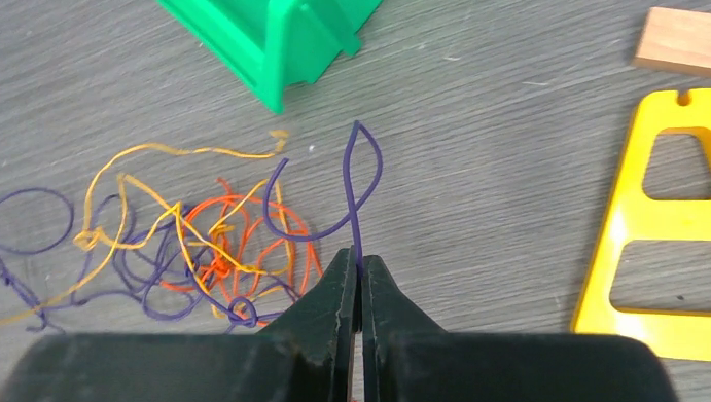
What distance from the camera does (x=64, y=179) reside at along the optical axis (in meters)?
0.33

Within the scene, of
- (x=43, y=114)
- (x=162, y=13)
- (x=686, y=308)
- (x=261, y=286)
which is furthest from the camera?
(x=43, y=114)

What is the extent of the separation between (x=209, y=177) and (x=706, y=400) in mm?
297

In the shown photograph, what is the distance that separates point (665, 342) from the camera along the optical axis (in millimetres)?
196

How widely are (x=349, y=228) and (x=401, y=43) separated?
0.11 m

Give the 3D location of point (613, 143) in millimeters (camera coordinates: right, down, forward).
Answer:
(132, -29, 223)

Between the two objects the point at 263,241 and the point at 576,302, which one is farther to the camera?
the point at 263,241

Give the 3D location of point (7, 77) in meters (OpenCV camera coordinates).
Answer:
(-0.267, -0.095, 0.349)

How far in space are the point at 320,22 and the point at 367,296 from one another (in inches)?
5.98

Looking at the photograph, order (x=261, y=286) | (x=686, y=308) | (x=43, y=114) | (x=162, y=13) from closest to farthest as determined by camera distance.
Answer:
(x=686, y=308), (x=261, y=286), (x=162, y=13), (x=43, y=114)

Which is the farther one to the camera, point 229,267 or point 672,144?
point 229,267

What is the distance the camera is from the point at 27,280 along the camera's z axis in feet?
1.08

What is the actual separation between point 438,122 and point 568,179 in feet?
0.25

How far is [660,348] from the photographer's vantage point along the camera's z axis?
0.20 metres

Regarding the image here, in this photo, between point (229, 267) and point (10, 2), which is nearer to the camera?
point (229, 267)

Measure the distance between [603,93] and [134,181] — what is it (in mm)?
294

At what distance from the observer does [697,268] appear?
20.7cm

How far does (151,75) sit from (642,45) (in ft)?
0.97

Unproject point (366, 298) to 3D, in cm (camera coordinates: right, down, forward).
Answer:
(0.3, 2.2, 10.2)

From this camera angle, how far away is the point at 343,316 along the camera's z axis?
3.55 inches

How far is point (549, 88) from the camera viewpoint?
0.768ft

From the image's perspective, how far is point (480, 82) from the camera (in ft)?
0.80

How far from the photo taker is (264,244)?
27.5 cm
